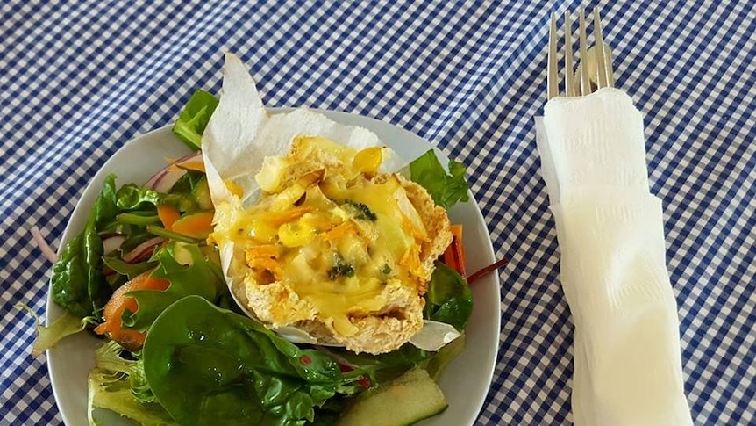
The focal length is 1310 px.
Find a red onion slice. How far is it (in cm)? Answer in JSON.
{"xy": [170, 174], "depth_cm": 56.3}
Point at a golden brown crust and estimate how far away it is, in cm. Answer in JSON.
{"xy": [395, 292], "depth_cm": 49.4}
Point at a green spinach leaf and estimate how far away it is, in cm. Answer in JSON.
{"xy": [85, 263], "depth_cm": 53.7}
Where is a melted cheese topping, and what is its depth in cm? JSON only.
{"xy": [332, 232], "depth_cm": 49.7}
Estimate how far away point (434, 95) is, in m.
0.64
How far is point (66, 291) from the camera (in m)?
0.53
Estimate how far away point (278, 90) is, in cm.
63.9
